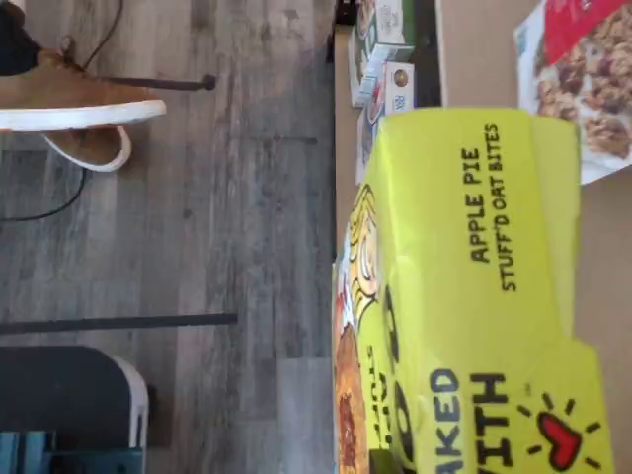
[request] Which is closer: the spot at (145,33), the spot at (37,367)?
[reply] The spot at (37,367)
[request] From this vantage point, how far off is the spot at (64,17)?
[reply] ~47.3 in
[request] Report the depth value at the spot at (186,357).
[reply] ~40.8 in
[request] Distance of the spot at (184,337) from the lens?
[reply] ~41.1 in
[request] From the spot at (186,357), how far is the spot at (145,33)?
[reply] ~25.9 in
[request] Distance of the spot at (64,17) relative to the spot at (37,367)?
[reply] ~31.9 in
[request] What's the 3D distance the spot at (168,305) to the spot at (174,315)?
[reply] ~0.8 in
